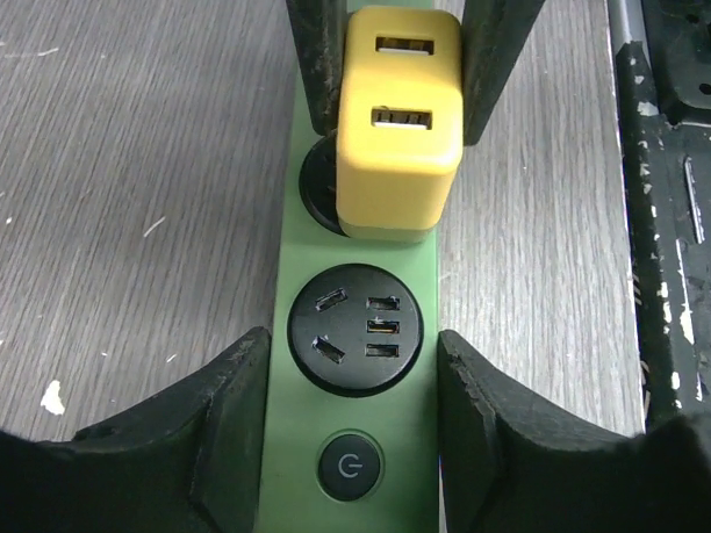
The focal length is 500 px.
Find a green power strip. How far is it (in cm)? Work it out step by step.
Position in the image: (380, 525)
Edge pixels: (274, 317), (436, 332)
Apparent span = sqrt((436 - 274)**2 + (332 - 317)**2) = 163 px
True span ~ 4.3 cm
Depth = focal length * true span / apparent span = 500 * 4.3 / 163 = 13.2 cm
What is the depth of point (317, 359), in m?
0.127
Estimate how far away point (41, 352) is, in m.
0.160
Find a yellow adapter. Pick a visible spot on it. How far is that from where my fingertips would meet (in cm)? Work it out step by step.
Where the fingertips would meet: pixel (349, 342), depth ~ 14.9 cm
Yellow adapter: pixel (400, 119), depth ~ 10.3 cm
Forward = object depth - fingertip depth = 10.3 - 14.9 = -4.6 cm
Right of the fingertips ~ 1.1 cm
Down from the fingertips ~ -5.1 cm
Straight-line distance = sqrt(forward**2 + right**2 + down**2) = sqrt((-4.6)**2 + 1.1**2 + (-5.1)**2) = 7.0 cm
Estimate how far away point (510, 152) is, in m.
0.201
